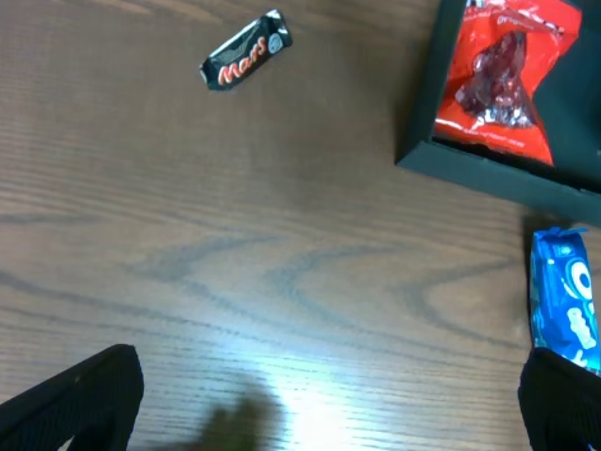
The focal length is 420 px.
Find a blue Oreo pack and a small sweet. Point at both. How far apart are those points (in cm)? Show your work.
Blue Oreo pack: pixel (563, 312), depth ≈ 32.3 cm
Small sweet: pixel (261, 41), depth ≈ 33.5 cm
Offset in the image plane ≈ 32.4 cm
Depth offset = 33.5 - 32.3 = 1.2 cm
Total distance = sqrt(offset in the image plane^2 + depth offset^2) = sqrt(32.4^2 + 1.2^2) = 32.4 cm
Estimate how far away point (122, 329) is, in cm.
33.4
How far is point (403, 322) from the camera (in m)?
0.352
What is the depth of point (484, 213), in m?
0.363
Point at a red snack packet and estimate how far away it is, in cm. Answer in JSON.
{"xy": [518, 35], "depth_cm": 33.0}
